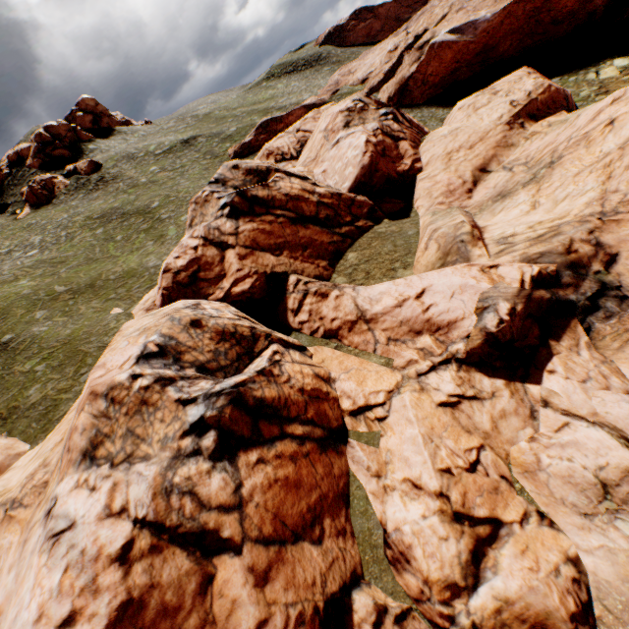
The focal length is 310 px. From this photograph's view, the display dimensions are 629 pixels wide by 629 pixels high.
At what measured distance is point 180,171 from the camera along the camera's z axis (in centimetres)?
4597

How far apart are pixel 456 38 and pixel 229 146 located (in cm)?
3228

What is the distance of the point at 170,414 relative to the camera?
10.5m

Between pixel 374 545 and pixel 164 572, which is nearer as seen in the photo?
pixel 164 572

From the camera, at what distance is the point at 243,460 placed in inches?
397

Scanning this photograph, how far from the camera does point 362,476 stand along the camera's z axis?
12.4m

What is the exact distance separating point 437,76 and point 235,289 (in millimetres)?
38061

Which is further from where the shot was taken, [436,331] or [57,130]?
[57,130]

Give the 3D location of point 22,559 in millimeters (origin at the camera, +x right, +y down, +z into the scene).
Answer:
(-8905, 7468, 9578)

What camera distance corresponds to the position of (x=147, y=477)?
9.08m

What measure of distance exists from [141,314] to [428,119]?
120ft

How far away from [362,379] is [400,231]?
495 inches

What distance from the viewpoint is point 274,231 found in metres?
21.2

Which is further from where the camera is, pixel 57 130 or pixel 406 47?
pixel 57 130

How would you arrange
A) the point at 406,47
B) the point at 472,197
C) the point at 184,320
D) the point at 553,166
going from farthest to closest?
the point at 406,47 → the point at 472,197 → the point at 553,166 → the point at 184,320

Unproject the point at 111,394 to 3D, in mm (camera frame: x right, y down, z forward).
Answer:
(-7068, 2790, 10953)

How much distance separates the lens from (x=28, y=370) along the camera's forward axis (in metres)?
21.6

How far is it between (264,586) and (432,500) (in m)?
5.63

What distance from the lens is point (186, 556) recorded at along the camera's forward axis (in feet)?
27.3

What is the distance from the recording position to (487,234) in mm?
18312

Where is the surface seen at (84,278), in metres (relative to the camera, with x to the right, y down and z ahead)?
(-21.43, -3.34, 29.25)

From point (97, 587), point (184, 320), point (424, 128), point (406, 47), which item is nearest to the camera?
point (97, 587)

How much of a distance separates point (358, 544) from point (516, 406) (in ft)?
25.8
